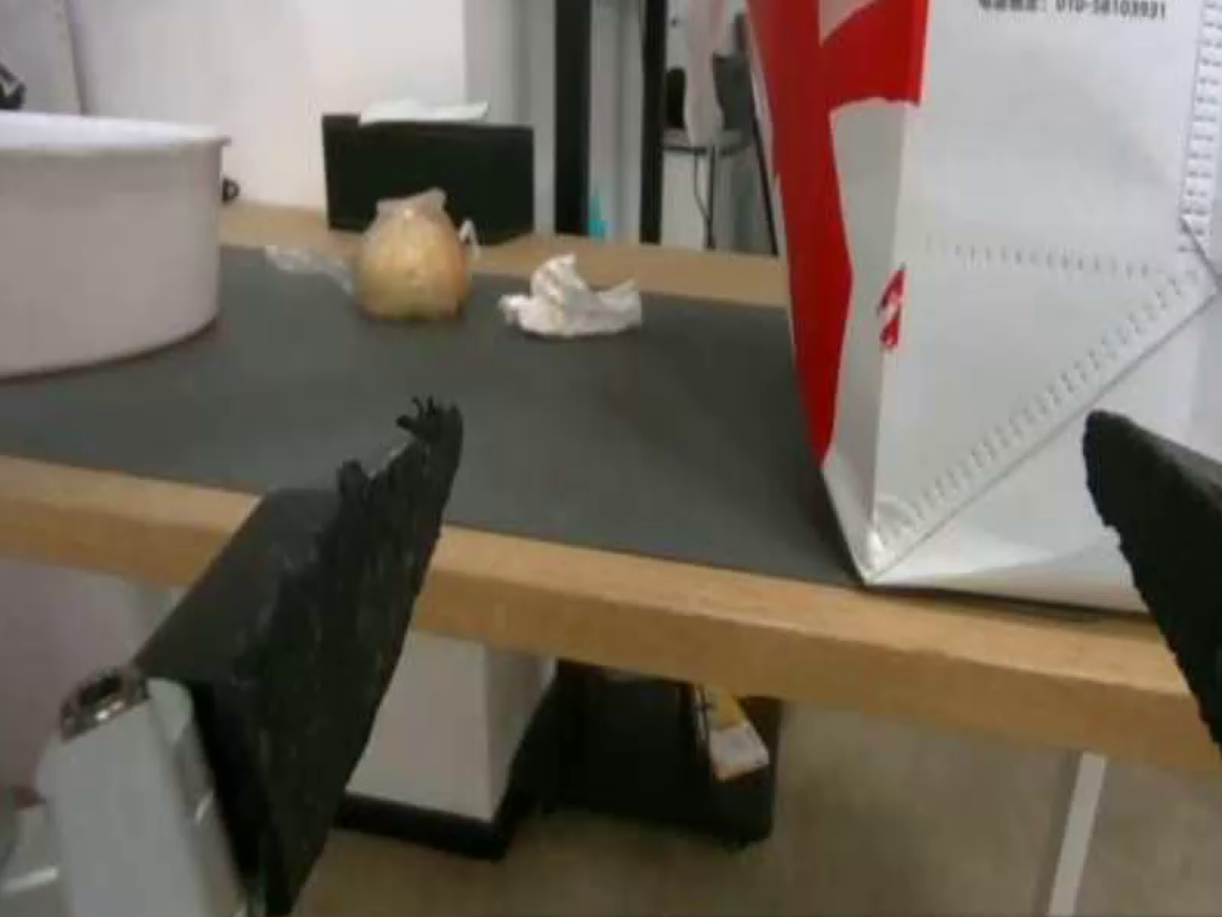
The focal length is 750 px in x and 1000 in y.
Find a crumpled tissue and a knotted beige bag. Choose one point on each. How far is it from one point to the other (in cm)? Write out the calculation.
Crumpled tissue: at (573, 300), depth ~ 53.0 cm
Knotted beige bag: at (411, 258), depth ~ 53.2 cm
Offset across the image ~ 11.9 cm
Depth offset = 53.2 - 53.0 = 0.2 cm
Distance = sqrt(offset across the image**2 + depth offset**2) = sqrt(11.9**2 + 0.2**2) = 11.9 cm
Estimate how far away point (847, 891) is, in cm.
119.1
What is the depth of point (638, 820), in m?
1.26
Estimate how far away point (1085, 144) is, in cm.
24.4
